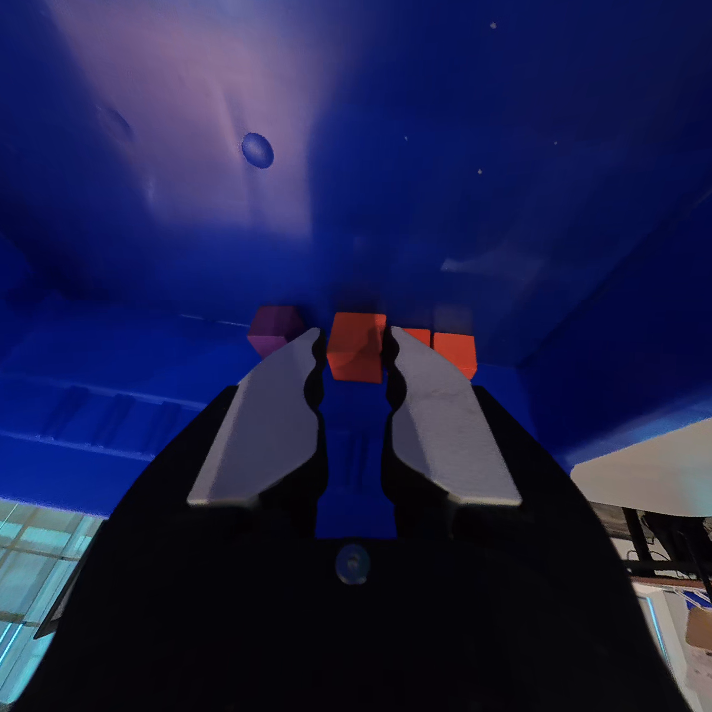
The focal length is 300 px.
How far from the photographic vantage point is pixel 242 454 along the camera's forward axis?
71 millimetres

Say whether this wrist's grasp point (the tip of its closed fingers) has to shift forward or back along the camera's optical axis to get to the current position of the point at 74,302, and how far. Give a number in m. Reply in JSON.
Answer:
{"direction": "forward", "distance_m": 0.027}

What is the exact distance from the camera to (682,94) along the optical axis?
0.227 feet

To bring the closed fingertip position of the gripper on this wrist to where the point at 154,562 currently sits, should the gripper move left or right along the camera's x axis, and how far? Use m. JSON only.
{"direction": "left", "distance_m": 0.035}

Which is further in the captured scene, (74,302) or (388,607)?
(74,302)

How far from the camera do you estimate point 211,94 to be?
0.08 meters

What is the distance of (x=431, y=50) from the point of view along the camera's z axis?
6.9 centimetres

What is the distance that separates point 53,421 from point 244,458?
0.437 ft

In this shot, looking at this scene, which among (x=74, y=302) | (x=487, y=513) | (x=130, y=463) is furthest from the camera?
(x=74, y=302)

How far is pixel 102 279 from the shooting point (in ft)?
0.51

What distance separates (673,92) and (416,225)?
0.07 meters

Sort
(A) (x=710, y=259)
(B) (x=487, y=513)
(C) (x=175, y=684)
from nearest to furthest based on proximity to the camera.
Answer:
(C) (x=175, y=684) < (B) (x=487, y=513) < (A) (x=710, y=259)

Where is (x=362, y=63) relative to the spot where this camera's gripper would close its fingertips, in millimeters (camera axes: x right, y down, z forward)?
(2, -61, -69)

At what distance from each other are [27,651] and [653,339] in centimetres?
620.0

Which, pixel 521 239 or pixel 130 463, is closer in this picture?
pixel 521 239

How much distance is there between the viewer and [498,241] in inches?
4.17

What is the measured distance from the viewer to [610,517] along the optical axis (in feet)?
9.23

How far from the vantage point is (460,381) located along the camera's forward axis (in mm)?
95

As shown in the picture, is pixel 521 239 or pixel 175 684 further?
pixel 521 239

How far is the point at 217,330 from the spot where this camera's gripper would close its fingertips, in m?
0.08

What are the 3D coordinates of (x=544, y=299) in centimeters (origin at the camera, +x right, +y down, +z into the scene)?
(7.8, -2.3, 12.4)

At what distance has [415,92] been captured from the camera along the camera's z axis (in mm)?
76

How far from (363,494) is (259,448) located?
3.04 inches

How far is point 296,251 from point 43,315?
0.499 ft

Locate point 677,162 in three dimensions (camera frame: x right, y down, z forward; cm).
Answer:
(8.6, -5.2, 8.0)

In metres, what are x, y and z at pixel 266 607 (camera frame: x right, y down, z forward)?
(-0.013, 0.037, 0.044)

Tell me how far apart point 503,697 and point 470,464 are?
0.04 meters
